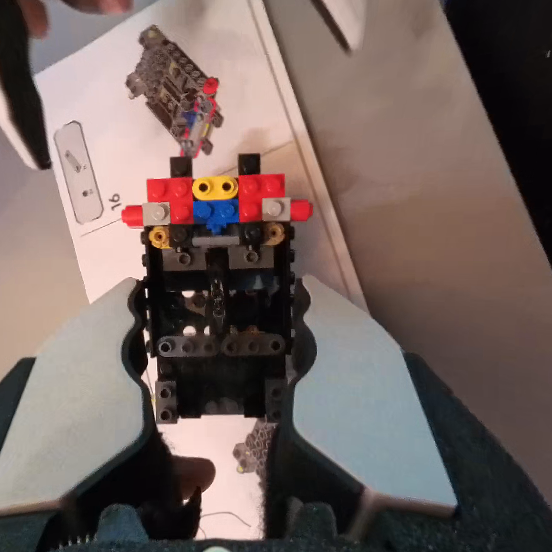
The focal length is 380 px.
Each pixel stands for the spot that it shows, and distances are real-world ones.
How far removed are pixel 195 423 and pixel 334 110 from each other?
0.152m

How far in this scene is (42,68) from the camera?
0.670 feet

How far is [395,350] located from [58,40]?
0.234m

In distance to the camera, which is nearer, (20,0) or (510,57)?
(20,0)

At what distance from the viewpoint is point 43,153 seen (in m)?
0.131

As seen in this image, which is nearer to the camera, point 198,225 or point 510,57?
point 198,225

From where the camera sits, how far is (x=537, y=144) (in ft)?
0.553

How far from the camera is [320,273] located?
0.169 metres

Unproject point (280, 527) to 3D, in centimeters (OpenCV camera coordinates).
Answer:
(0.0, 10.6, 15.4)

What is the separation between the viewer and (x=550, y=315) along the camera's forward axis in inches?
6.15

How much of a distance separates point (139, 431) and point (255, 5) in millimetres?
192

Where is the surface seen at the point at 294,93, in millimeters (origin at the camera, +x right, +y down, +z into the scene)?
(5, -79, 179)

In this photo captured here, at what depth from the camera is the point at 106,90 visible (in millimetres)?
196

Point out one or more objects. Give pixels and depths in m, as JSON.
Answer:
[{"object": "instruction booklet", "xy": [255, 56], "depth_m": 0.183}]

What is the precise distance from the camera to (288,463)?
2.88 inches

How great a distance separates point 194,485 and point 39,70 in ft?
0.750

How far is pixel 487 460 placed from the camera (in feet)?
0.234
